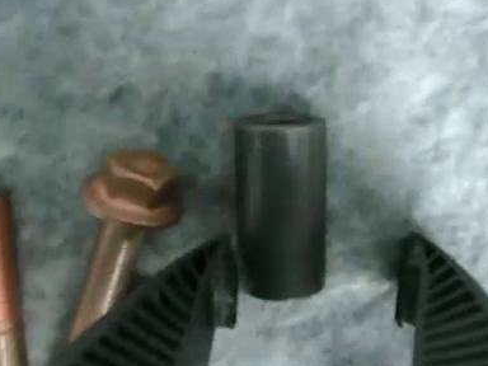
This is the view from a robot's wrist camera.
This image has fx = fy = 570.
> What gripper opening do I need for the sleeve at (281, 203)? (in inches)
Approximately 0.7 in.
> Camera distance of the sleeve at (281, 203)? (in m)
Approximately 0.118 m.
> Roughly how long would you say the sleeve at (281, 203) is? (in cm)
Approximately 4.0 cm.
